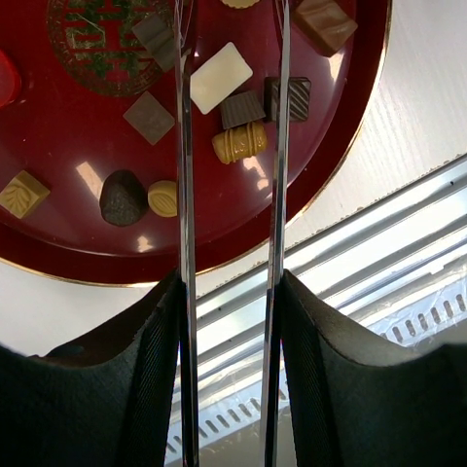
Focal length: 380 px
Jaw opening for the tan ribbed round at (162,192)? Reply in plain English. Answer: Looks like 17 millimeters.
Can you estimate how far the round glossy red plate at (65,133) is from the chocolate at (325,23)? Reply in plain English. Answer: Around 164 millimeters, point to point.
